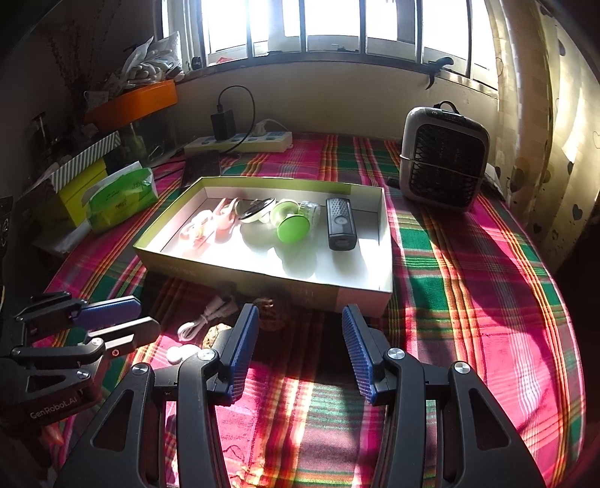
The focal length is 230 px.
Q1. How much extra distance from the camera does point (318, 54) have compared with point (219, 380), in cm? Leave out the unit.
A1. 31.9

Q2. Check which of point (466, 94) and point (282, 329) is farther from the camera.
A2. point (466, 94)

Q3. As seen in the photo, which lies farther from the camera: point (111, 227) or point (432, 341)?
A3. point (111, 227)

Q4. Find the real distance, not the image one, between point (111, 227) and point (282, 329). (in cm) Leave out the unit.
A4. 32.6

